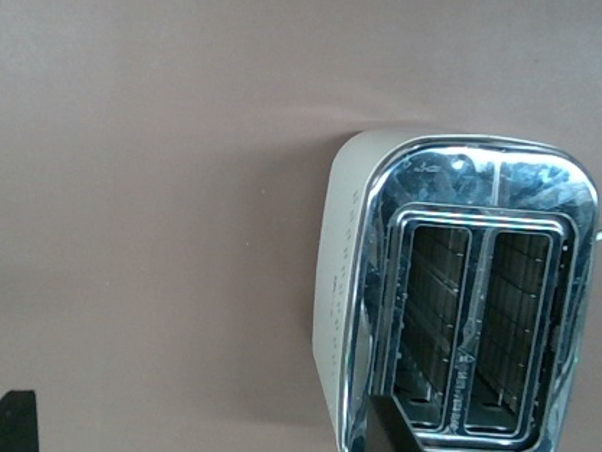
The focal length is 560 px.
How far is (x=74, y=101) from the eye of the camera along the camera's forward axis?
1.617 ft

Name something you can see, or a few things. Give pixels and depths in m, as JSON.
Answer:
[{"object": "toaster", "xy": [458, 303], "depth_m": 0.373}]

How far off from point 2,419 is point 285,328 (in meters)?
0.44

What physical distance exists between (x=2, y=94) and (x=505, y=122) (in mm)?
468

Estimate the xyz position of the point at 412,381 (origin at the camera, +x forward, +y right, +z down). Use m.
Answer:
(0.427, 0.081, 0.115)

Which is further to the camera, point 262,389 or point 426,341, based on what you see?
point 262,389

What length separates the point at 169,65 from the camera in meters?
0.49

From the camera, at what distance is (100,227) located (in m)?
0.52

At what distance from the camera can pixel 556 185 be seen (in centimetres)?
36.0

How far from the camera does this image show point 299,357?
0.56 meters

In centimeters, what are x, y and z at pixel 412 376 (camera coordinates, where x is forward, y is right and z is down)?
(43.0, 8.1, 11.1)

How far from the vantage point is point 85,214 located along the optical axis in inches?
20.27

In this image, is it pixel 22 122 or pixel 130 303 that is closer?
pixel 22 122

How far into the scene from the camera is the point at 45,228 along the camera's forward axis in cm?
51.4

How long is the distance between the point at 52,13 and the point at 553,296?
0.46 metres

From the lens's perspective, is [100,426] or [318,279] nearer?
[318,279]

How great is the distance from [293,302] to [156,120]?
0.22 m

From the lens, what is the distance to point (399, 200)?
1.157ft
